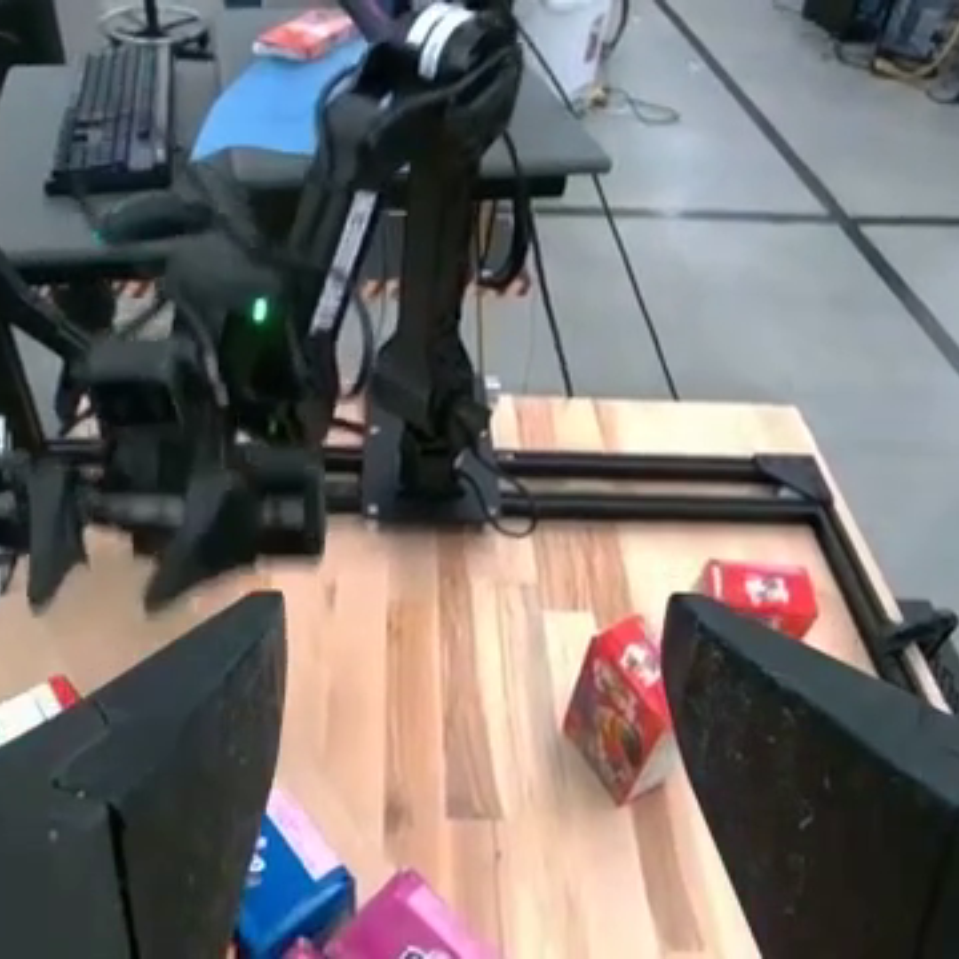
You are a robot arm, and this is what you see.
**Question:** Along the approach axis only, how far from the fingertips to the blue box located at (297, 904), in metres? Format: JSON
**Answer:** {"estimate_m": 0.131}

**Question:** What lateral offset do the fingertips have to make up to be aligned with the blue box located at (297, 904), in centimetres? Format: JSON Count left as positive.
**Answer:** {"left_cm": 4.6}

